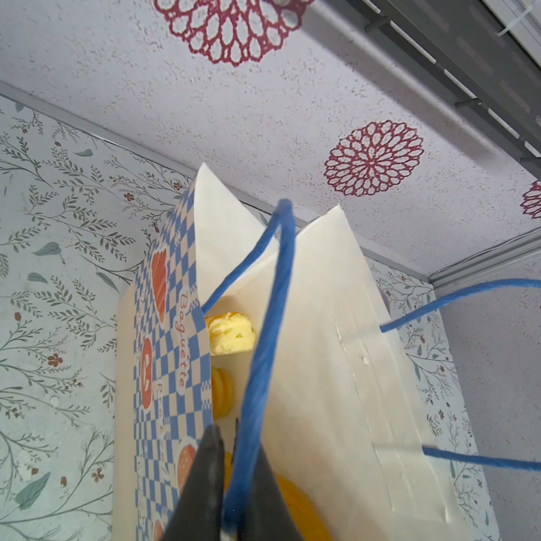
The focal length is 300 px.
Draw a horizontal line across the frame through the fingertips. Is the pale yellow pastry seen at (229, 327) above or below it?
The pale yellow pastry seen at (229, 327) appears above the fingertips in the frame.
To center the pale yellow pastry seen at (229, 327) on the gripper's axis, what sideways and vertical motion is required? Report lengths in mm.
Shift 1 millimetre left and 126 millimetres down.
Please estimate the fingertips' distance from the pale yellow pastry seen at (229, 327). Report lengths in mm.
Distance is 255 millimetres.
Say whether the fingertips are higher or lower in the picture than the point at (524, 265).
In the picture, the fingertips appear lower than the point at (524, 265).
